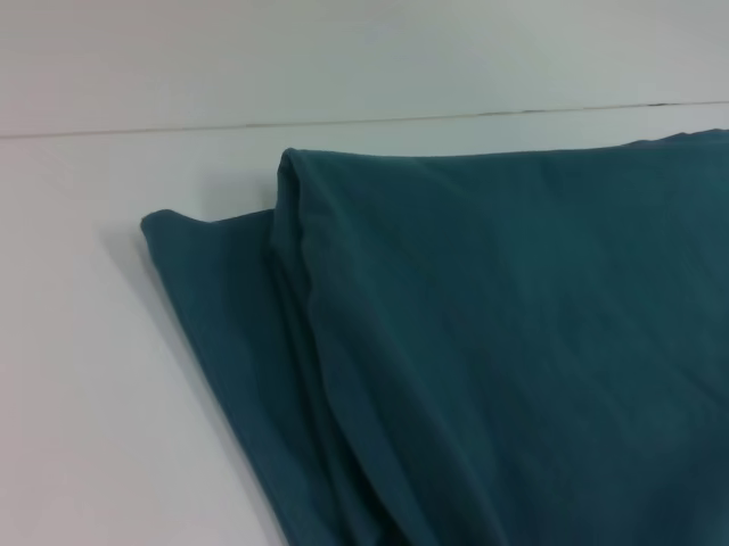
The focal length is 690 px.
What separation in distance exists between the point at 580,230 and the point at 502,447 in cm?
14.6

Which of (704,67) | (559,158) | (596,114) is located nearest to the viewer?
(559,158)

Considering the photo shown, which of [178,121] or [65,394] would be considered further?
[178,121]

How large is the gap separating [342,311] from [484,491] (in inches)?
3.01

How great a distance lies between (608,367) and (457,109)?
186mm

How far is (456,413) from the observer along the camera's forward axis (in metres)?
0.243

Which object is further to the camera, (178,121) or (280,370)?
(178,121)

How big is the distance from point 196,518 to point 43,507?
0.043 meters

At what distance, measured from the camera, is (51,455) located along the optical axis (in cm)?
21.1

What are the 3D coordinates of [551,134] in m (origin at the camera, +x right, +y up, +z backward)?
(0.115, 0.085, -0.413)

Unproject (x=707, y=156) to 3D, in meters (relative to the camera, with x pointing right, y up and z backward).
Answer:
(0.214, 0.074, -0.429)

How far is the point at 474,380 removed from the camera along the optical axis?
10.17 inches

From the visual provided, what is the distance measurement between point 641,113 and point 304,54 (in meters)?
0.226

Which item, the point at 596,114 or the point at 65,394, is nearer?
the point at 65,394

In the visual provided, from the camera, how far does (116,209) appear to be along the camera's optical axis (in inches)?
11.23

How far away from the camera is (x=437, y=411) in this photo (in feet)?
0.762

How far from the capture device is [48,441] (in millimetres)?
214

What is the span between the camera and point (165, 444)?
22.2 cm

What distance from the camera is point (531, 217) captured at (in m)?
0.341

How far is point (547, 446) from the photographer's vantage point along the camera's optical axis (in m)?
0.250

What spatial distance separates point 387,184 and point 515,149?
0.116 meters

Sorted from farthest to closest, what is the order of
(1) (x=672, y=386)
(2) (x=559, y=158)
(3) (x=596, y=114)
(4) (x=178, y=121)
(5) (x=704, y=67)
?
(5) (x=704, y=67), (3) (x=596, y=114), (2) (x=559, y=158), (4) (x=178, y=121), (1) (x=672, y=386)

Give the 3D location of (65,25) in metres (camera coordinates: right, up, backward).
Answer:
(-0.151, 0.131, -0.363)
